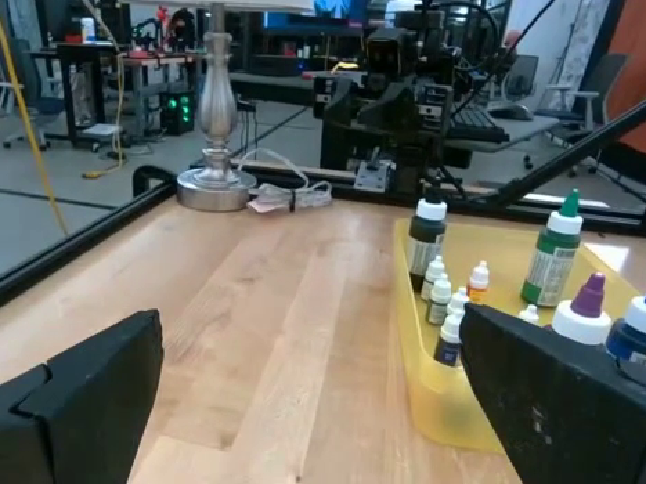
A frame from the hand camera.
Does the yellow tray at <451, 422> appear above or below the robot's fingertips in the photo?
below
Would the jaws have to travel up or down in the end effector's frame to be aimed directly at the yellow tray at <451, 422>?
down
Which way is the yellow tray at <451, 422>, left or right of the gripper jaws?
right
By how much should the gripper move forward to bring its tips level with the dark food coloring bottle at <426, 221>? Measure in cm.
32.5
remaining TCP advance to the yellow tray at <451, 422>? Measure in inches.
5.1
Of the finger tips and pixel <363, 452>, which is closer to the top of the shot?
the finger tips
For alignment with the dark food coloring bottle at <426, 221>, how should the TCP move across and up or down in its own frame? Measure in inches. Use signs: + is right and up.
+5.8, -3.1
